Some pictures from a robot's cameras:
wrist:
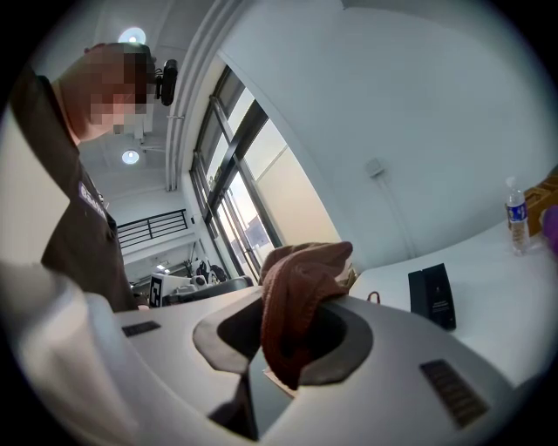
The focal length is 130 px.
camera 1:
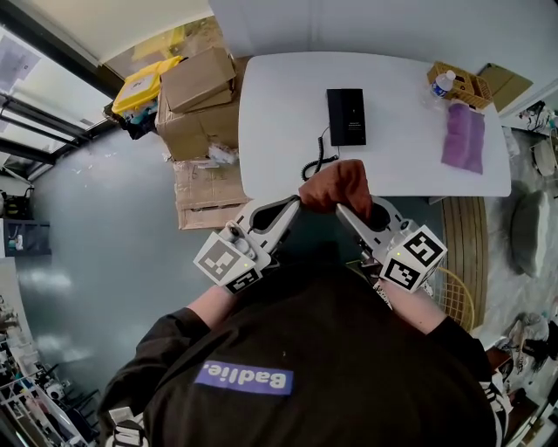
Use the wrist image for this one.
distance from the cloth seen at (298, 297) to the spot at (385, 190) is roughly 30.3 inches
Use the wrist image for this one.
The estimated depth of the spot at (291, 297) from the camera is 3.0 inches.
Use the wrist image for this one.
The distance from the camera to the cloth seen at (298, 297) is 2.9 inches.
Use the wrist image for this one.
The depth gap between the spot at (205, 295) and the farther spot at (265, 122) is 50.5 inches.
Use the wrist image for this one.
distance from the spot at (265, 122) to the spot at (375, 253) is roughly 71.1 inches
